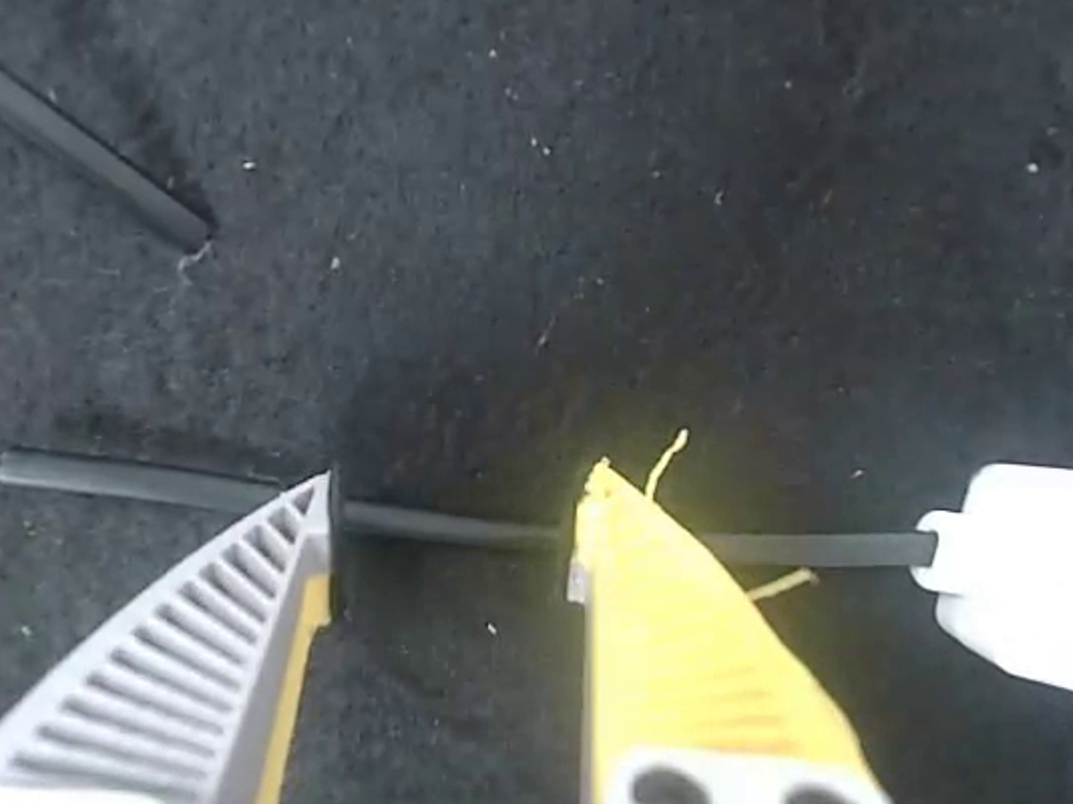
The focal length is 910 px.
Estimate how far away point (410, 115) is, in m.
0.133
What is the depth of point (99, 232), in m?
0.129
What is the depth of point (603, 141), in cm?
13.7
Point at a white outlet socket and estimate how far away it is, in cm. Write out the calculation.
Position in the image: (1025, 567)
Edge pixels: (1005, 465), (1005, 670)
Size in the image = 670 − 465 = 205 px
Real size ≈ 3.0 cm
Distance from the camera = focal length × real size / size in the image = 910 × 3.0 / 205 = 13.3 cm
